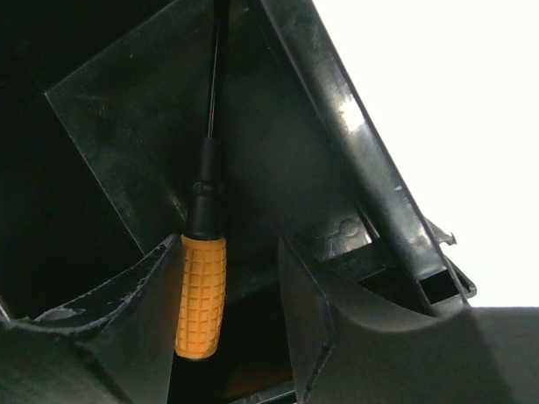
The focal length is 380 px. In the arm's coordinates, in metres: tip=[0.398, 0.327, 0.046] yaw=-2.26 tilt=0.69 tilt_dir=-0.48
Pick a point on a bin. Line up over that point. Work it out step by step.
Bin: pixel (337, 131)
Where the gripper would land: (241, 218)
Gap right in the picture: about 0.035 m
Gap up in the picture: about 0.043 m
Picture right, in the arm's axes = (cos(yaw), sin(yaw)) = (cos(-2.26), sin(-2.26)) = (-0.636, -0.772)
Picture up, in the arm's axes = (-sin(yaw), cos(yaw)) = (0.772, -0.636)
Move = gap right * picture right + gap up * picture up = 0.035 * (-0.636, -0.772) + 0.043 * (0.772, -0.636) = (0.011, -0.054) m
New position = tip + move = (0.398, 0.327) + (0.011, -0.054) = (0.409, 0.273) m
Length of the move = sqrt(0.011^2 + (-0.054)^2) = 0.055 m
Lined up to begin with (within 0.02 m)? 0.055 >= 0.02, so no
